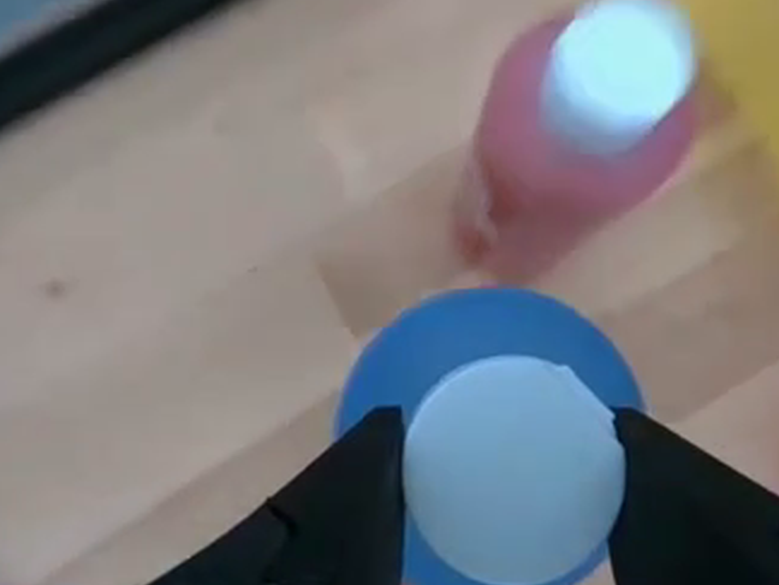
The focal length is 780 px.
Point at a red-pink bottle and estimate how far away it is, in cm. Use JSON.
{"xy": [583, 133], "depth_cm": 16.7}
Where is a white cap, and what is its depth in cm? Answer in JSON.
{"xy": [513, 453], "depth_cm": 9.1}
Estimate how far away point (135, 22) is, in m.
0.308
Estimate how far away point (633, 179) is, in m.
0.180
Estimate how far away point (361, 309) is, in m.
0.312
